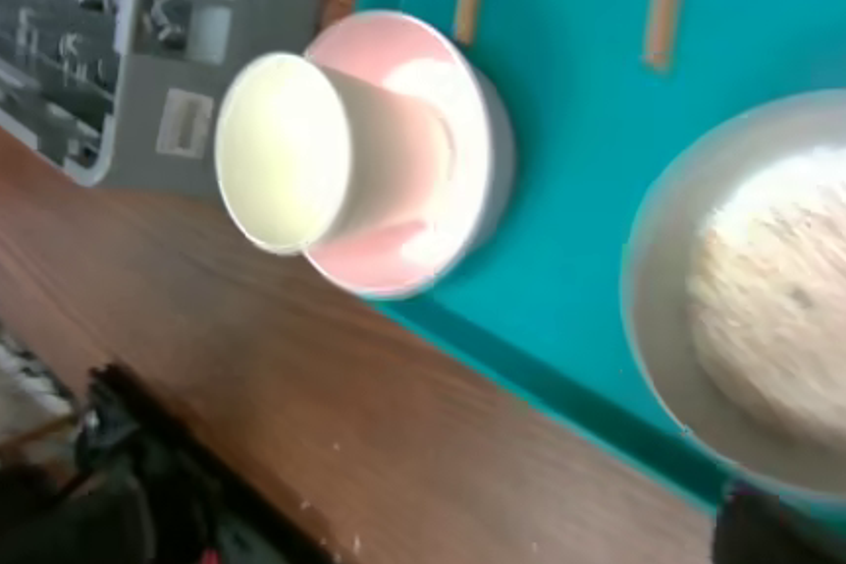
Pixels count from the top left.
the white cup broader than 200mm No
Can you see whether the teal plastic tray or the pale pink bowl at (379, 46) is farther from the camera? The pale pink bowl, it's more distant.
